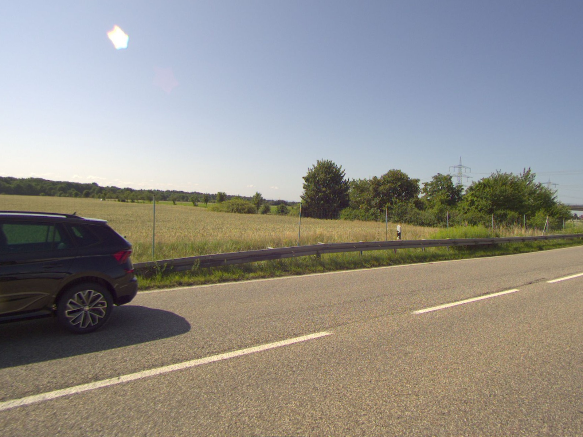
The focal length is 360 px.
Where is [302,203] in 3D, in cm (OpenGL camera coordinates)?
(198, 247, -6237)

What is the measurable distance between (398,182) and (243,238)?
3861cm

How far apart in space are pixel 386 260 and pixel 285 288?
19.2ft

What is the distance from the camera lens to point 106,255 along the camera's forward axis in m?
5.04

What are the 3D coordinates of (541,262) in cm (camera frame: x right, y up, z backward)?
(945, -158, -1377)

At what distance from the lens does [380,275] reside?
1011 centimetres

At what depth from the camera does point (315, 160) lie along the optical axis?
199ft

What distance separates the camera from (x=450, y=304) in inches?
266

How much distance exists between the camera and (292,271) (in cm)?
987

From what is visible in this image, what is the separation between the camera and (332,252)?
40.1 ft

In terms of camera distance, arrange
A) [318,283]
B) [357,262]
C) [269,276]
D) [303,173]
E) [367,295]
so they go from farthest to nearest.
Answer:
1. [303,173]
2. [357,262]
3. [269,276]
4. [318,283]
5. [367,295]

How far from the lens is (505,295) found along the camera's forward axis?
7613 millimetres

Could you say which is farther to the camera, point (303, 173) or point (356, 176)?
point (356, 176)

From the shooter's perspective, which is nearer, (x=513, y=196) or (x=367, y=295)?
(x=367, y=295)

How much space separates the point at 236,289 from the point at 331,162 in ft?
177

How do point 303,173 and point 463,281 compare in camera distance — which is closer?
point 463,281

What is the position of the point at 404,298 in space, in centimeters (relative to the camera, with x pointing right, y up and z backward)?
(225, -153, -719)

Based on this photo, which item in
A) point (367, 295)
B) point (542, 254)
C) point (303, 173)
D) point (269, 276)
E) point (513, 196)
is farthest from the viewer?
point (303, 173)

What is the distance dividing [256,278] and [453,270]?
6117 millimetres

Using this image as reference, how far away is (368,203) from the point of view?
52.5 m

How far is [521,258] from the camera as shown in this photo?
48.2 feet

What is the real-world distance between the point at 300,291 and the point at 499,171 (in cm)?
4384

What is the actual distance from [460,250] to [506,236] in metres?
6.28
